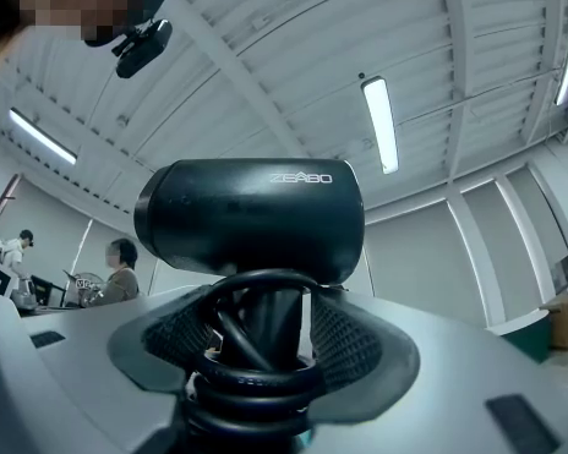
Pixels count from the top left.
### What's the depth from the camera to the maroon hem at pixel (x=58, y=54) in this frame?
I can't tell, because I don't see any maroon hem.

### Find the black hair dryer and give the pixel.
(x=255, y=219)

